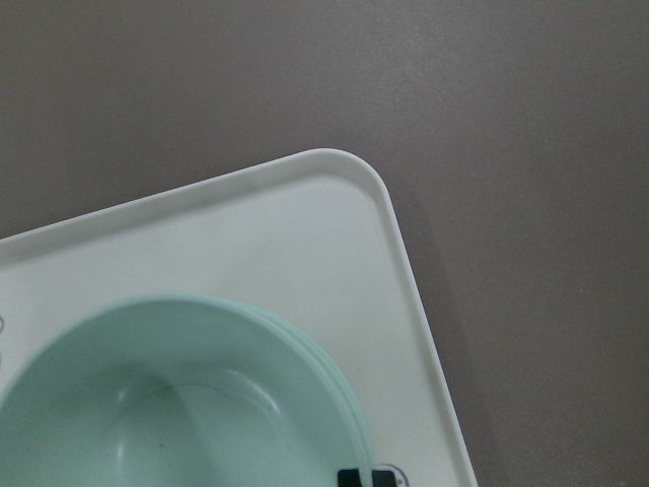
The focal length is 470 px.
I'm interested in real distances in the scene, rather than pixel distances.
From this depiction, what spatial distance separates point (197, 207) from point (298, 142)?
6.5cm

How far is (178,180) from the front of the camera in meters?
0.259

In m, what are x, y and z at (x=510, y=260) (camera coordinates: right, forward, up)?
(0.093, 0.236, -0.009)

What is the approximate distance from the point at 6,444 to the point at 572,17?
337mm

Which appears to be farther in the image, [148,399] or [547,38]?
[547,38]

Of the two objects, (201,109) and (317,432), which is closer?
(317,432)

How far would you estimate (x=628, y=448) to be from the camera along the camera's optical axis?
0.216 meters

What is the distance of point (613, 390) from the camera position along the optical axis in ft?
0.725

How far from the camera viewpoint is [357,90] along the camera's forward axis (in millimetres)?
260

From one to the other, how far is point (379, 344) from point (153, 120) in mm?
177

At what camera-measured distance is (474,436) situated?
0.222 m

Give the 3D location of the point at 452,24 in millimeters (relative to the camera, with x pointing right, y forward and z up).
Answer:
(71, 262, 122)

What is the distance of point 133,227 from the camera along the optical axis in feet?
0.837

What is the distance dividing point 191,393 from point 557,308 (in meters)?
0.181

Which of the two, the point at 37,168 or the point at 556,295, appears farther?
the point at 37,168

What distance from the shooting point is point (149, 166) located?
0.262 metres

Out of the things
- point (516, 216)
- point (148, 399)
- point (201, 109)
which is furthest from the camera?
point (201, 109)

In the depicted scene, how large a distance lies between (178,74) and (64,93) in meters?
0.070

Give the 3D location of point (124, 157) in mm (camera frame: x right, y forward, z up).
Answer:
(-114, 265, 48)

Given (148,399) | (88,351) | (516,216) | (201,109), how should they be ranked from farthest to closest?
(201,109) → (516,216) → (148,399) → (88,351)

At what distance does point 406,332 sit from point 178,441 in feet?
0.389

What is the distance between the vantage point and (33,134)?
273 mm

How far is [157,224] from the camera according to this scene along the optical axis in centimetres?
25.4
